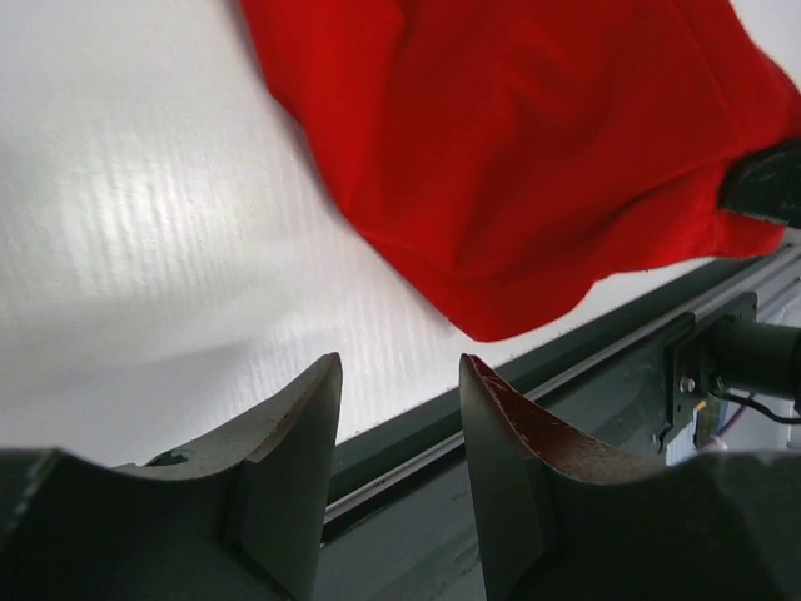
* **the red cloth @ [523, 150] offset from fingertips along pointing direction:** 6.0 cm
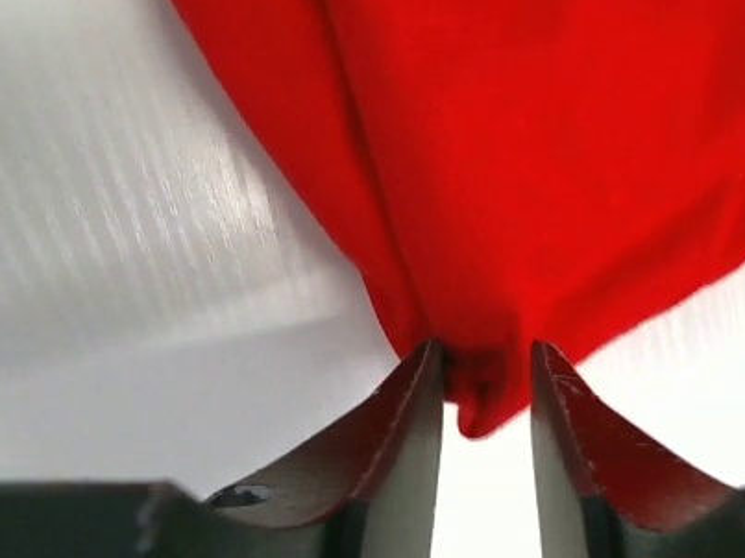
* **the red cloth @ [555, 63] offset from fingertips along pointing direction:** 6.0 cm
